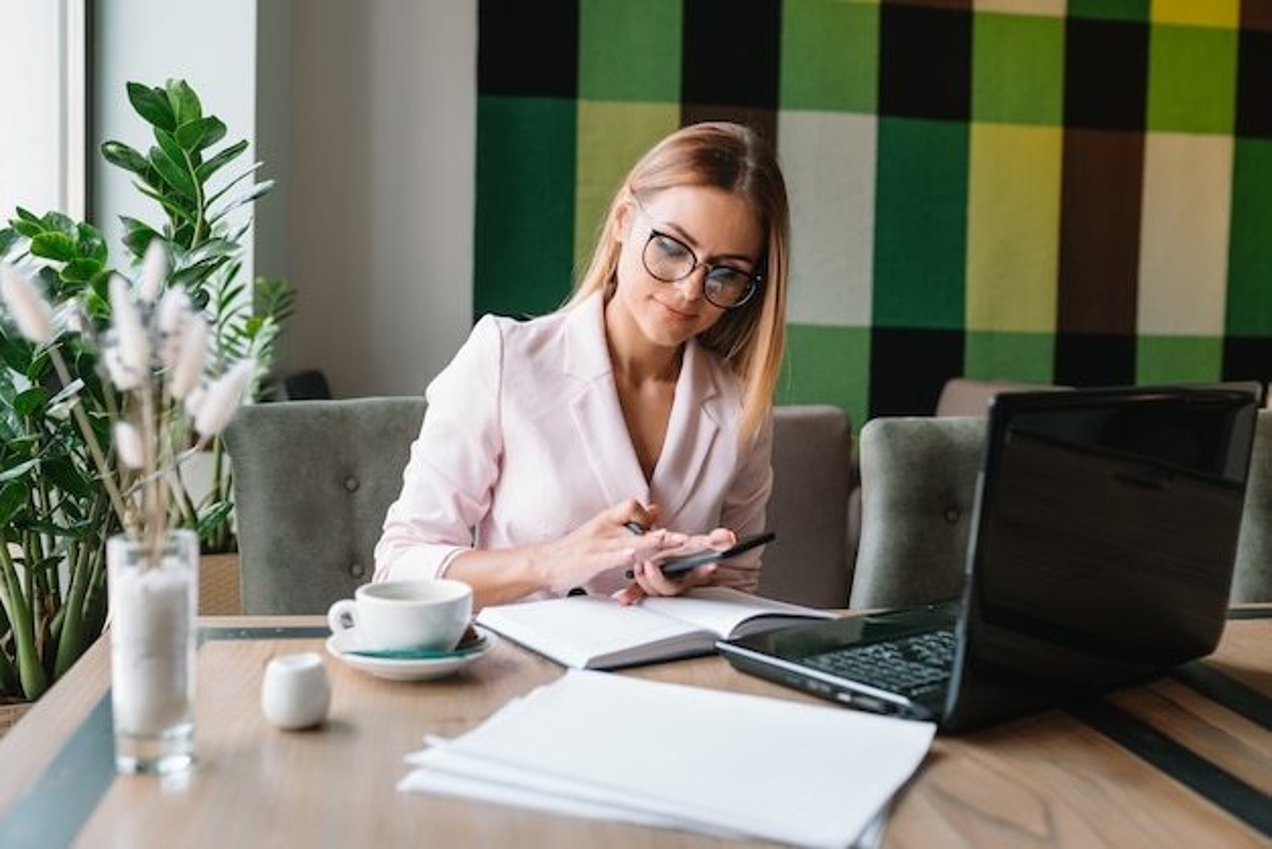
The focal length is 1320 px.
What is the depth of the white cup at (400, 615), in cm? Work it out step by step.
Endpoints: (327, 615), (472, 615)
Real size ~ 11.8 cm
Apparent size = 472 - 327 = 145 px
Distance from the camera = focal length * real size / apparent size = 1320 * 11.8 / 145 = 107.4 cm
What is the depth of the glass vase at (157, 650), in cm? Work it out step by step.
Endpoints: (171, 531), (170, 772)
Real size ~ 15.4 cm
Apparent size = sqrt((171 - 170)**2 + (772 - 531)**2) = 241 px
Distance from the camera = focal length * real size / apparent size = 1320 * 15.4 / 241 = 84.3 cm
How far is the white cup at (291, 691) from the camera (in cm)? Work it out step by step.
Endpoints: (295, 653), (295, 730)
Real size ~ 5.5 cm
Apparent size = 730 - 653 = 77 px
Distance from the camera = focal length * real size / apparent size = 1320 * 5.5 / 77 = 94.3 cm
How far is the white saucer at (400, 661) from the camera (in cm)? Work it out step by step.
Endpoints: (326, 650), (494, 642)
Real size ~ 13.5 cm
Apparent size = sqrt((494 - 326)**2 + (650 - 642)**2) = 168 px
Distance from the camera = focal length * real size / apparent size = 1320 * 13.5 / 168 = 106.1 cm
